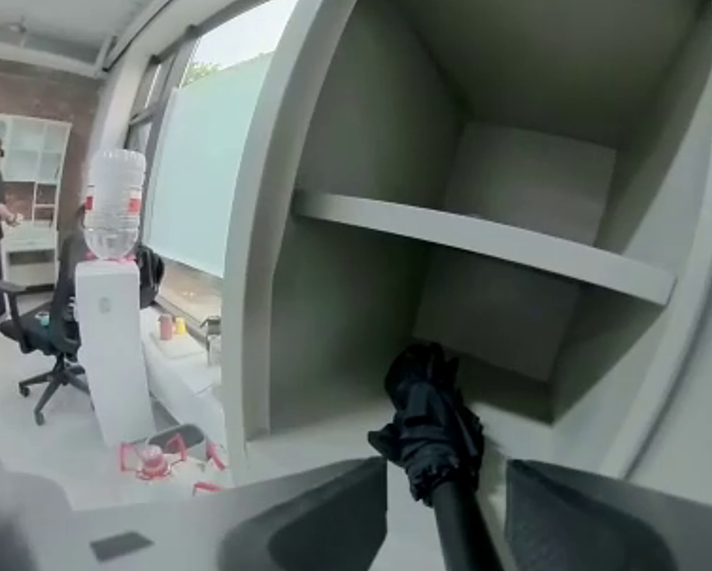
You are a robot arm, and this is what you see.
Depth of pixel <265, 341> from the viewer in m? Format: JSON -> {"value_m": 0.228}
Measure how far pixel <265, 341> and the umbrella seen at <425, 420> are from each other. Give it in m. Format: JSON -> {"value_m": 0.138}
The umbrella seen at <425, 420> is how far from the camera in m? Format: JSON -> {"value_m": 0.200}
Please compute the straight-line distance between pixel <272, 422> and pixel <533, 519>. Give it in m. Format: JSON -> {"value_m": 0.247}
ok so pixel <440, 537> and pixel <272, 422>, which one is further away from the camera in this shot
Format: JSON -> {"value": "pixel <272, 422>"}
How far are pixel <308, 171> and pixel <618, 309> from each other in m? Format: JSON -> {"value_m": 0.302}
Distance from camera: which is greater, pixel <533, 519> or pixel <308, 171>? Format: JSON -> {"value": "pixel <308, 171>"}
Depth reading at pixel <654, 216> in m? Format: JSON -> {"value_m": 0.141}
